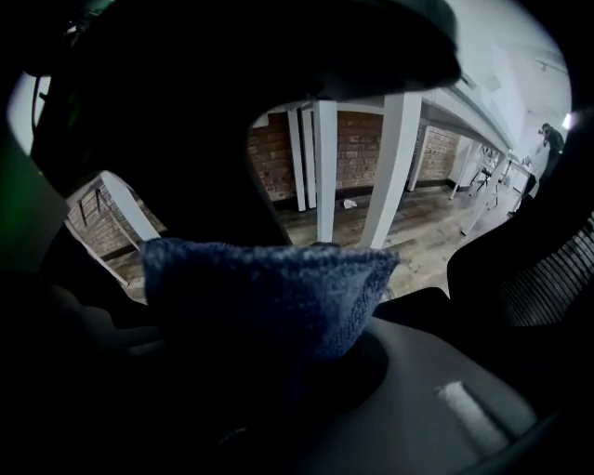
measured depth of the spot at pixel (257, 138) (inches)	30
the spot at pixel (309, 197) distance to camera (inches)	41
camera depth of the spot at pixel (373, 169) (inches)	41
the spot at pixel (400, 272) observed depth (inches)	25
the spot at pixel (340, 228) z distance from camera (inches)	36
the spot at pixel (304, 210) camera distance (inches)	43
